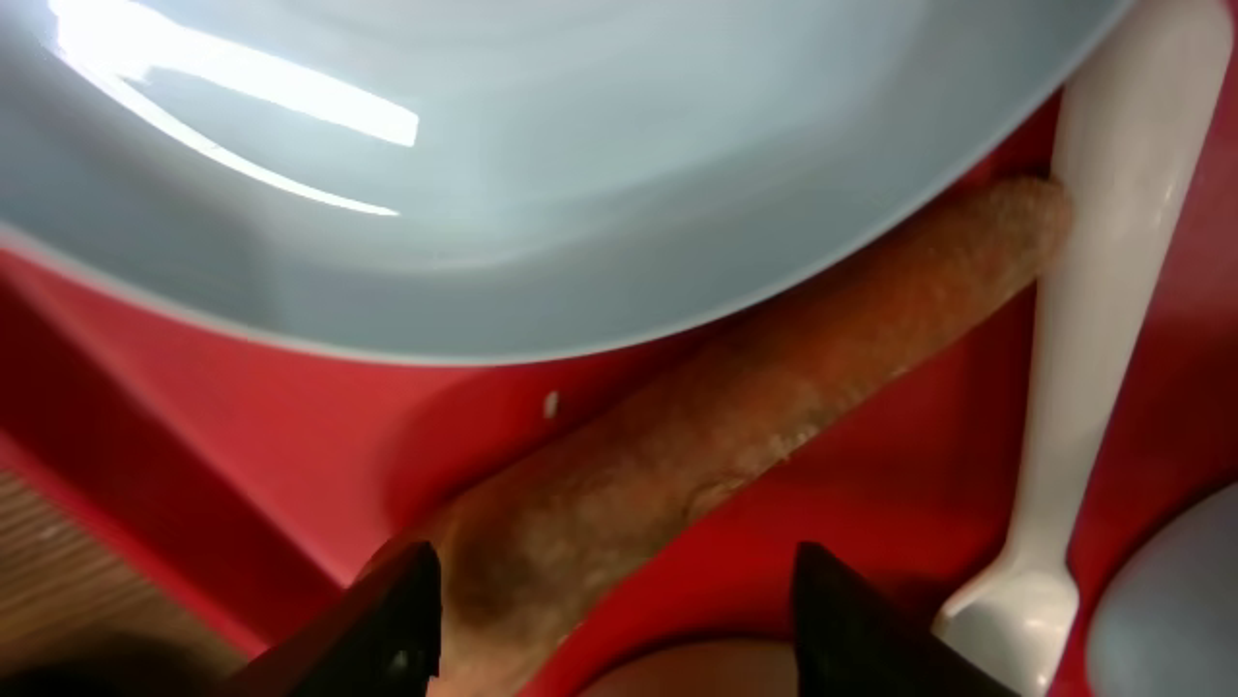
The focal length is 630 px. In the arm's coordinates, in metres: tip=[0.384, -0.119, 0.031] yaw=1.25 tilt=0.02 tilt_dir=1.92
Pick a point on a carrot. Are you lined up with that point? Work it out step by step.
Carrot: at (544, 535)
Going straight down, the gripper lands at: (614, 524)
Gap right in the image: about -0.012 m
Gap up in the image: about -0.003 m
Image right, in the arm's axes = (cos(yaw), sin(yaw)) = (cos(1.25), sin(1.25)) = (0.315, 0.949)
Image up, in the arm's axes = (-sin(yaw), cos(yaw)) = (-0.949, 0.315)
Move = gap right * image right + gap up * image up = -0.012 * (0.315, 0.949) + (-0.003) * (-0.949, 0.315) = (-0.001, -0.012) m
New position = tip + move = (0.384, -0.119) + (-0.001, -0.012) = (0.383, -0.131) m
Length of the move = sqrt((-0.001)^2 + (-0.012)^2) = 0.012 m
Lined up (within 0.02 m)? 0.012 < 0.02, so yes
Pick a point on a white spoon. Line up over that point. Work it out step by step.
White spoon: at (1146, 88)
Going straight down, the gripper lands at: (614, 524)
Gap right in the image: about 0.083 m
Gap up in the image: about 0.068 m
Image right, in the arm's axes = (cos(yaw), sin(yaw)) = (cos(1.25), sin(1.25)) = (0.315, 0.949)
Image up, in the arm's axes = (-sin(yaw), cos(yaw)) = (-0.949, 0.315)
Move = gap right * image right + gap up * image up = 0.083 * (0.315, 0.949) + 0.068 * (-0.949, 0.315) = (-0.038, 0.100) m
New position = tip + move = (0.384, -0.119) + (-0.038, 0.100) = (0.346, -0.019) m
Length of the move = sqrt((-0.038)^2 + 0.100^2) = 0.107 m
Lined up to begin with (within 0.02 m)? 0.107 >= 0.02, so no
